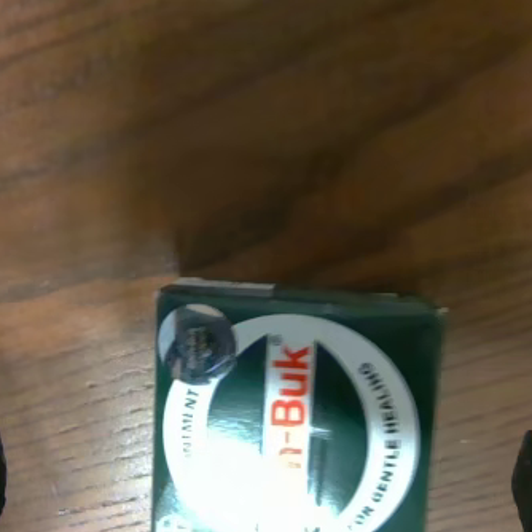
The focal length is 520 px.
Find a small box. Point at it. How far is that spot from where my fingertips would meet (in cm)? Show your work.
Where the fingertips would meet: at (257, 471), depth ≈ 9.5 cm
Small box: at (297, 370), depth ≈ 10.9 cm
Forward = object depth - fingertip depth = 10.9 - 9.5 = 1.4 cm
Right of the fingertips ≈ 0.8 cm
Down from the fingertips ≈ -1.6 cm
Total distance = √(forward² + right² + down²) = √(1.4² + 0.8² + (-1.6)²) = 2.3 cm
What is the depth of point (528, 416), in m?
0.135
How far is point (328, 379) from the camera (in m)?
0.108
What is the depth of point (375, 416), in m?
0.108
